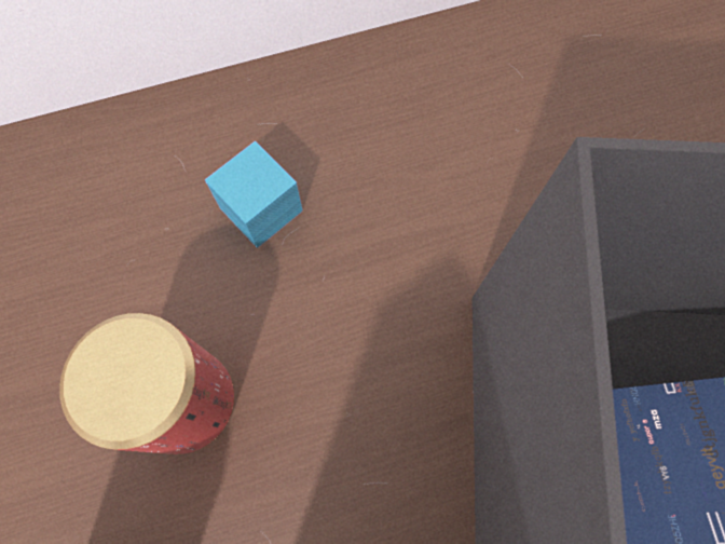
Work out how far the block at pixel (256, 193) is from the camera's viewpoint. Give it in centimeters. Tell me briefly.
40.7 cm, roughly.
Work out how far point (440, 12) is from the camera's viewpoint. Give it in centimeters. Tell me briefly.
52.2 cm, roughly.
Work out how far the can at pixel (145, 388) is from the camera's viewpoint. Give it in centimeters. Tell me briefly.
29.9 cm, roughly.
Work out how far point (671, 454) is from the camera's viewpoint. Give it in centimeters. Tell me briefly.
31.7 cm, roughly.
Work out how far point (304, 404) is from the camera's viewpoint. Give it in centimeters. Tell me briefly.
40.4 cm, roughly.
